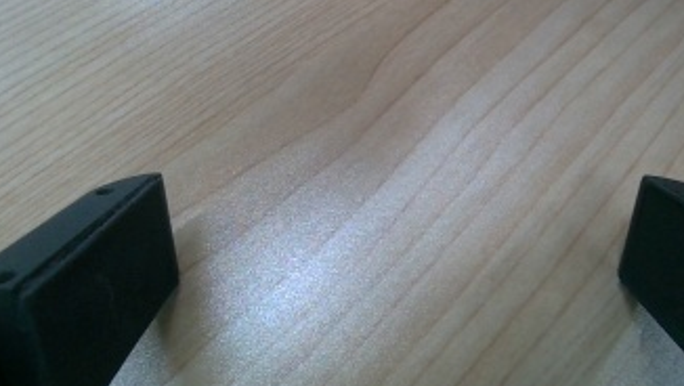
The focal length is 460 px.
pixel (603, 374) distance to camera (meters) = 0.09
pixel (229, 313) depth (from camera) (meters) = 0.10
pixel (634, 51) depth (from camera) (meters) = 0.12
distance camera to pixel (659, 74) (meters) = 0.12
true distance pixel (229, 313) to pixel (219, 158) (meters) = 0.04
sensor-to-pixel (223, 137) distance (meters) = 0.12
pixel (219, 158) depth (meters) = 0.11
